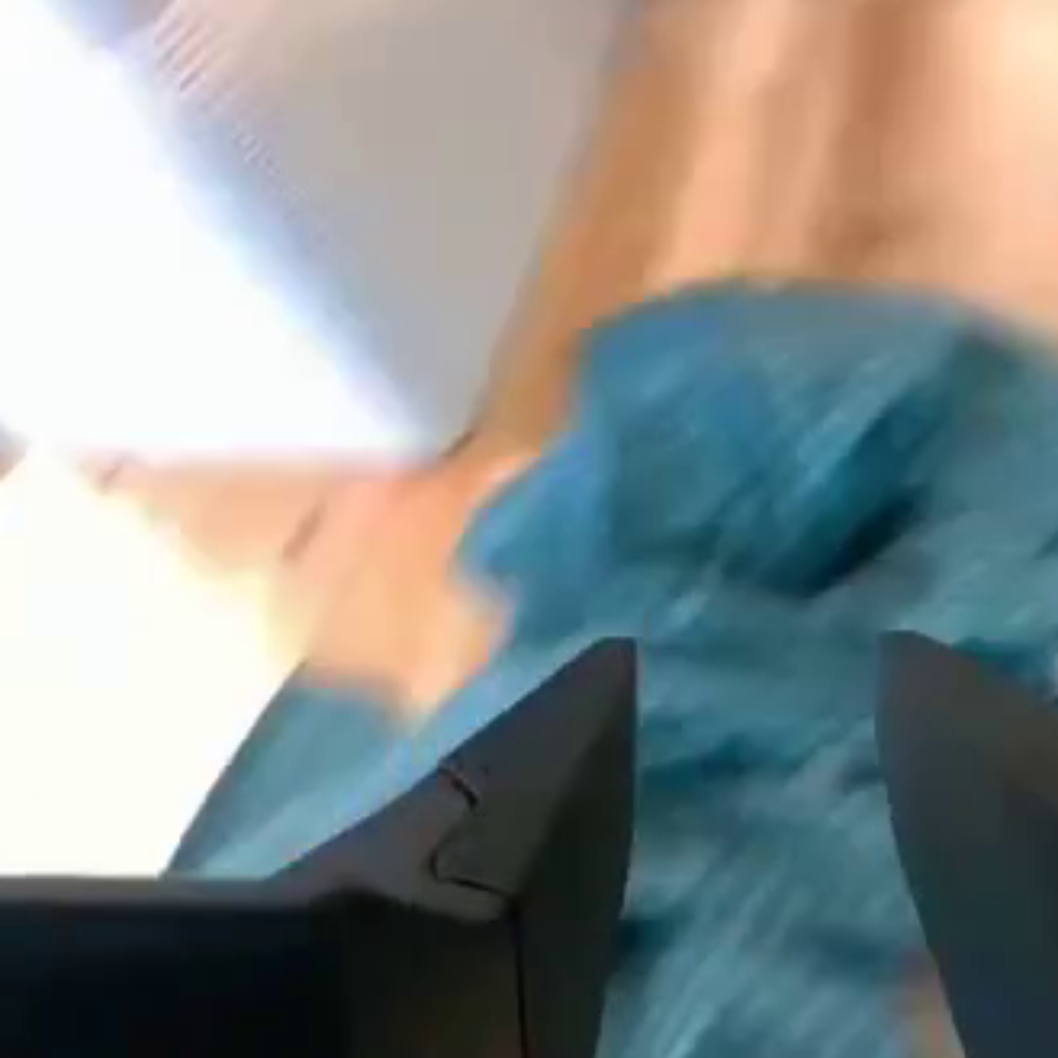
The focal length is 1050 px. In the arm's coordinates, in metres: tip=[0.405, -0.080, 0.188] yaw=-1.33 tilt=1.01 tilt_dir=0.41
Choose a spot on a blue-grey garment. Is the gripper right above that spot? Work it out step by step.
Blue-grey garment: at (840, 467)
Going straight down, the gripper lands at: (898, 1032)
Gap right in the image ≈ 0.008 m (measured parallel to the ground, though from here the point appears left of the landing spot)
Gap up in the image ≈ 0.117 m
Image right, in the arm's axes = (cos(yaw), sin(yaw)) = (cos(-1.33), sin(-1.33)) = (0.238, -0.971)
Image up, in the arm's axes = (-sin(yaw), cos(yaw)) = (0.971, 0.238)
Move = gap right · image right + gap up · image up = 0.008 · (0.238, -0.971) + 0.117 · (0.971, 0.238) = (0.116, 0.020) m
New position = tip + move = (0.405, -0.080) + (0.116, 0.020) = (0.521, -0.060) m
Length of the move = √(0.116² + 0.020²) = 0.118 m
Lined up (within 0.02 m)? 0.118 ≥ 0.02, so no
